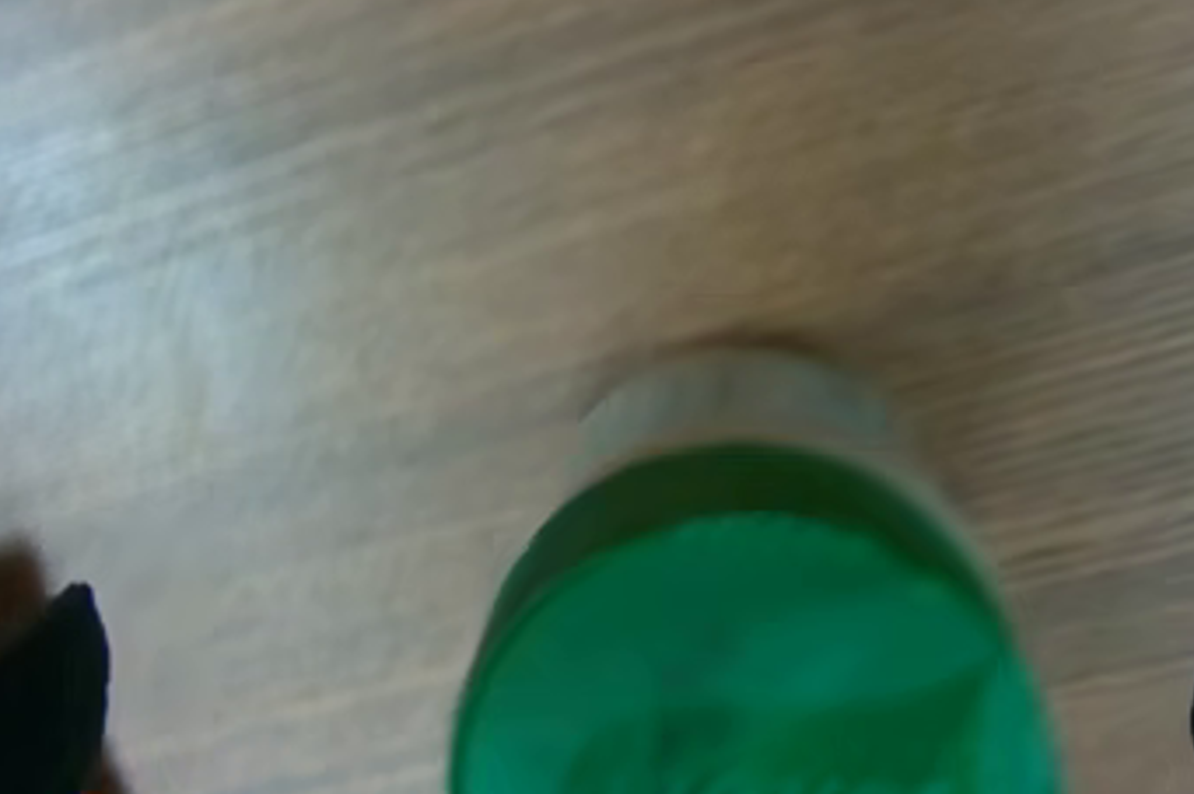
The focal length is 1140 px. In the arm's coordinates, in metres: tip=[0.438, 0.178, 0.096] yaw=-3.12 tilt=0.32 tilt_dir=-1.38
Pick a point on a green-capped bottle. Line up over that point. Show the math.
Green-capped bottle: at (751, 704)
Spot straight below the gripper: (660, 567)
Offset right in the image ≈ 0.010 m
Offset up in the image ≈ -0.013 m
Image right, in the arm's axes = (cos(yaw), sin(yaw)) = (cos(-3.12), sin(-3.12)) = (-1.000, -0.022)
Image up, in the arm's axes = (-sin(yaw), cos(yaw)) = (0.022, -1.000)
Move = offset right × image right + offset up × image up = 0.010 × (-1.000, -0.022) + (-0.013) × (0.022, -1.000) = (-0.010, 0.013) m
Target = tip + move = (0.438, 0.178) + (-0.010, 0.013) = (0.428, 0.191) m
Length of the move = √((-0.010)² + 0.013²) = 0.016 m
Lined up before moving (within 0.02 m)? 0.016 < 0.02, so yes
